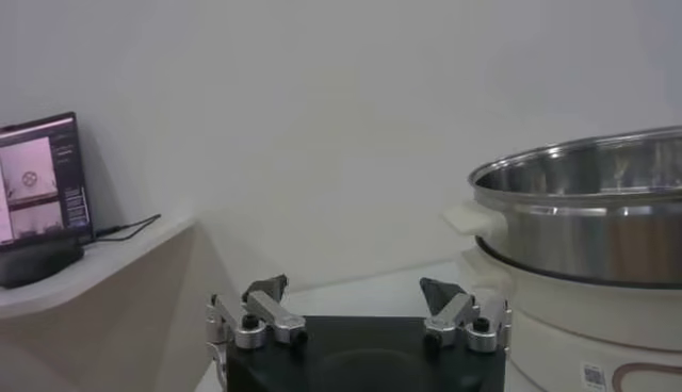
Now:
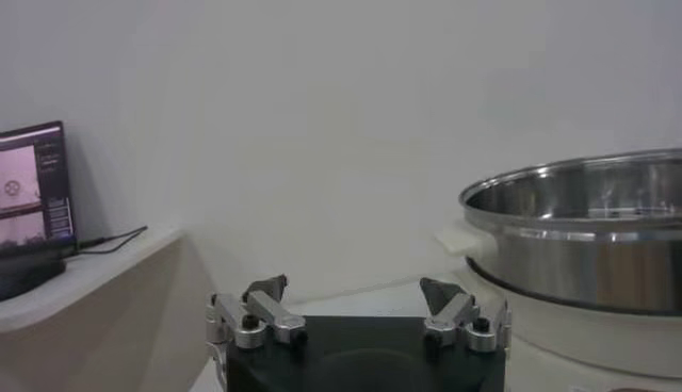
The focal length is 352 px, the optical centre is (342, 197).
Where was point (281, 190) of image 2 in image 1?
[291, 176]
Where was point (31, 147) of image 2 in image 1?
[46, 138]
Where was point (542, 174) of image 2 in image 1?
[553, 154]
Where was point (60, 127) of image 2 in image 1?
[73, 118]
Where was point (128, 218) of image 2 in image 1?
[142, 207]
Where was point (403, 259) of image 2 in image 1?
[412, 244]
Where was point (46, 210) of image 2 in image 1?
[62, 199]
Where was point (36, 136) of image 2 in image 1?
[51, 128]
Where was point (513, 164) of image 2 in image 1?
[519, 147]
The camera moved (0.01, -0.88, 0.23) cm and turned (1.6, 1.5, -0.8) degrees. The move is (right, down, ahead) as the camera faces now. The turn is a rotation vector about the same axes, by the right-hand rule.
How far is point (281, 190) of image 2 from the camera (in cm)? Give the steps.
In image 1: (291, 176)
Lens distortion: small
With the camera's turn undone = (291, 176) rotated by (-1.6, -1.5, 0.8) degrees = (282, 185)
Disparity in y = 185 - 190 = -5 px, too small to triangulate
Depth: about 68.8 cm
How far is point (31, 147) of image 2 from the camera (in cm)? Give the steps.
In image 1: (46, 138)
Lens distortion: small
With the camera's turn undone = (46, 138) rotated by (-1.6, -1.5, 0.8) degrees = (32, 143)
Disparity in y = 143 - 147 = -4 px, too small to triangulate
Depth: about 67.3 cm
